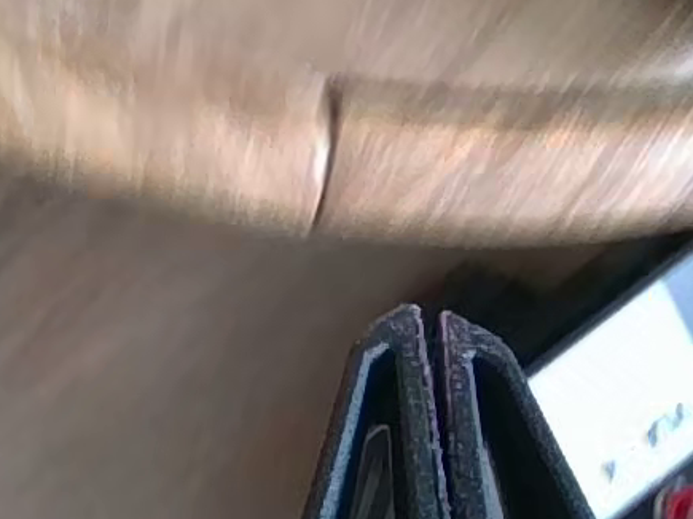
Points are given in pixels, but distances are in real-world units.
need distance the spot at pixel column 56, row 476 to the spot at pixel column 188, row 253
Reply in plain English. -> In the real scene, the spot at pixel column 56, row 476 and the spot at pixel column 188, row 253 are separated by 7.4 in, point to point.
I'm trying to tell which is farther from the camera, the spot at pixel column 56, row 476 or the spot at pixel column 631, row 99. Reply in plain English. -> Checking the spot at pixel column 56, row 476 against the spot at pixel column 631, row 99, the farther from the camera turns out to be the spot at pixel column 56, row 476.
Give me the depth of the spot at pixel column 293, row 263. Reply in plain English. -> The spot at pixel column 293, row 263 appears at a camera distance of 30.8 in.
